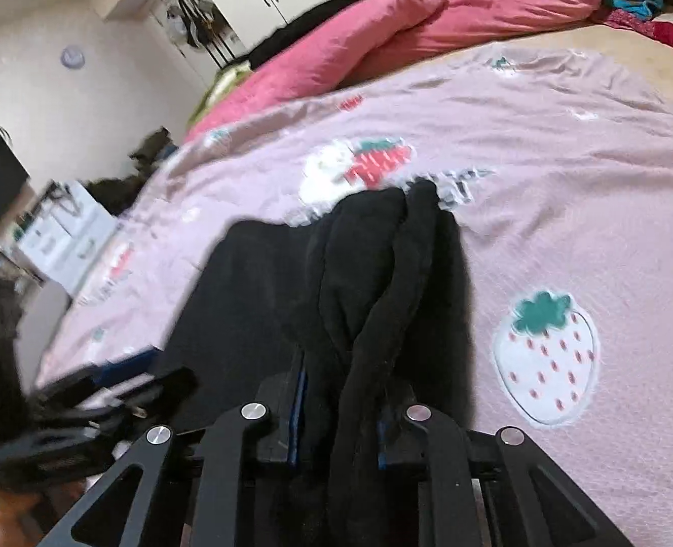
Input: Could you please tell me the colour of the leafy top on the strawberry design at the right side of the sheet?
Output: The leafy top is green.
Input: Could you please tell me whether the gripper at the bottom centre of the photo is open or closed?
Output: Open, with its jaws apart.
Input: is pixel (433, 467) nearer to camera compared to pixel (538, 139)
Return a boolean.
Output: True
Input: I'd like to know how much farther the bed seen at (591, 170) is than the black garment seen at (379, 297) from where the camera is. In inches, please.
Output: 1.3 inches
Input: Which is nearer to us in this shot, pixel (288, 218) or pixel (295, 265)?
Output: Pixel (295, 265)
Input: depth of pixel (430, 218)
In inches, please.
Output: 6.6 inches
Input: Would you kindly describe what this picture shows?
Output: A robotic gripper is positioned at a piece of black fabric lying on a bed with a strawberry-patterned sheet, with a bright pink quilt and other household items in the background.
